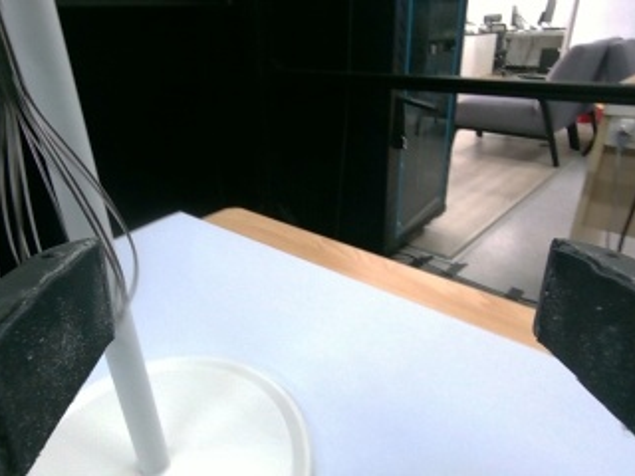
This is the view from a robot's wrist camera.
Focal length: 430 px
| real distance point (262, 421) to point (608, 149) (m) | 1.36 |
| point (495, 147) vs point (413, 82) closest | point (413, 82) |
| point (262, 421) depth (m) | 0.31 |
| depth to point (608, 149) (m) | 1.27 |
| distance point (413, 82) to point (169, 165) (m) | 0.78 |
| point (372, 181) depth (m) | 1.60 |
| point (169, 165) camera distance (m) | 1.36 |
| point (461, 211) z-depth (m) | 2.37 |
